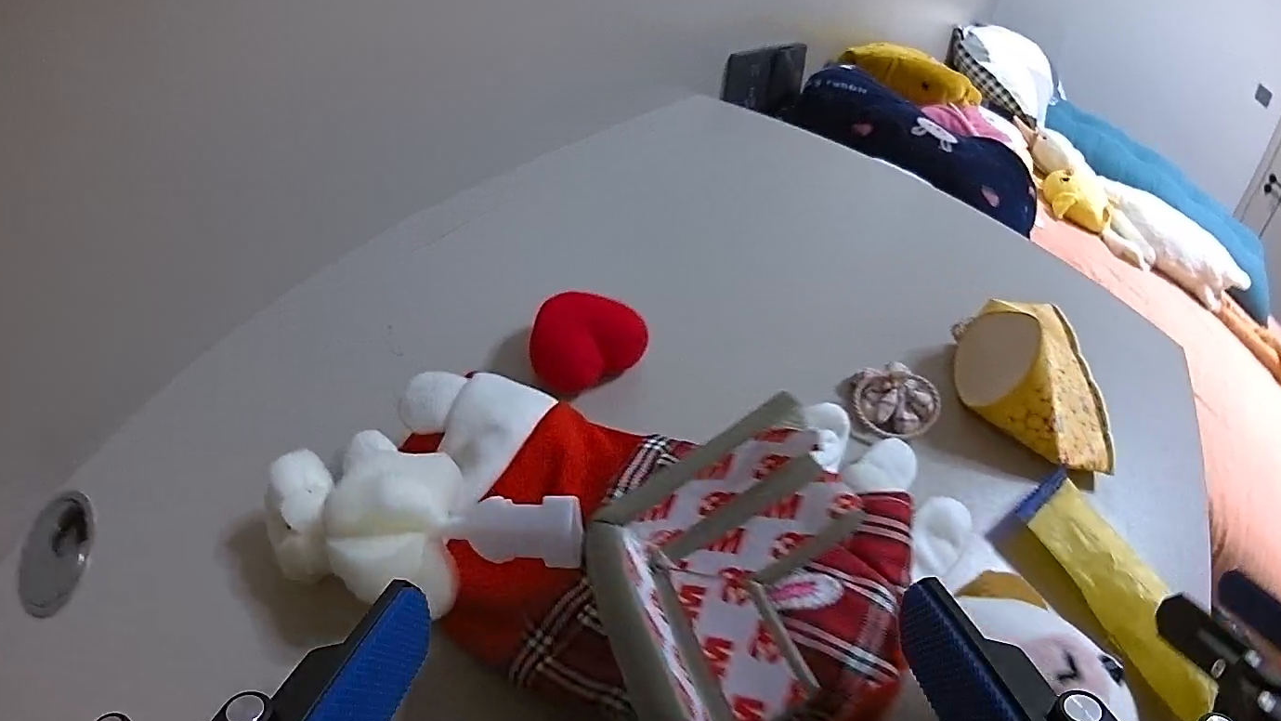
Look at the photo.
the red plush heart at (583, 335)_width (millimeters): 46
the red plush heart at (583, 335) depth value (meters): 0.215
